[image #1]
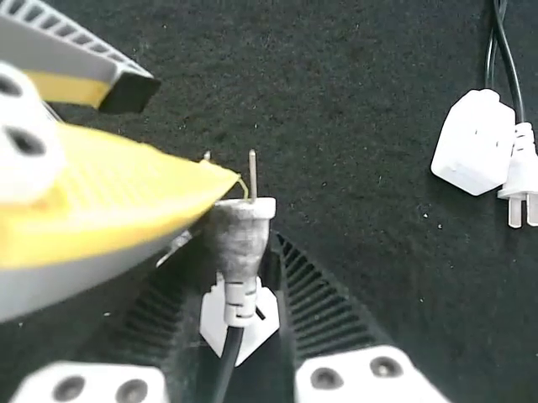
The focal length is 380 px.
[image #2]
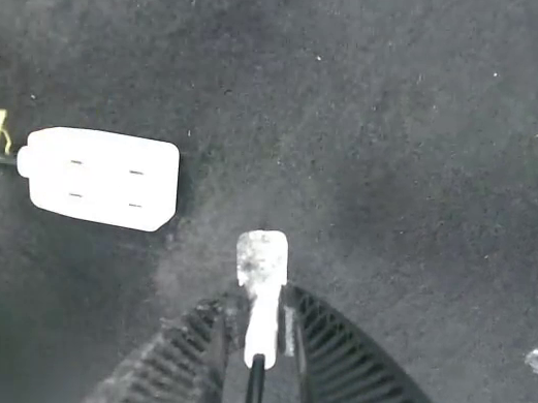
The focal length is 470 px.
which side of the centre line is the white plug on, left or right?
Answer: left
